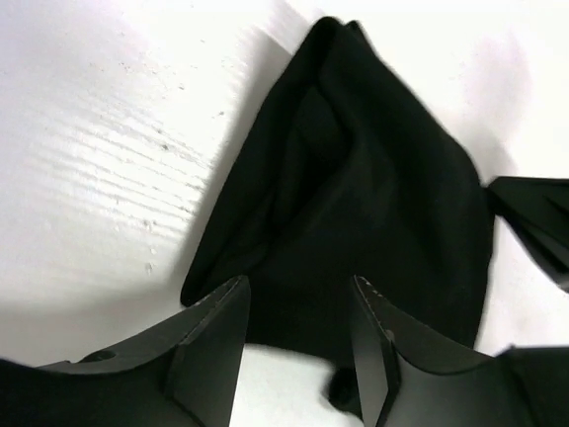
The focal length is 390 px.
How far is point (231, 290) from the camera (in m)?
0.127
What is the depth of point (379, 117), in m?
0.204
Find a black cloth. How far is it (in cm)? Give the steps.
Location: (348, 183)
Edge pixels: (311, 354), (415, 99)
Size in pixels = sqrt((415 - 311)^2 + (354 - 99)^2) = 275 px
Actual size: about 14.7 cm
Depth = focal length * actual size / size in pixels = 390 * 14.7 / 275 = 20.8 cm
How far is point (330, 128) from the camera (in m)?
0.189
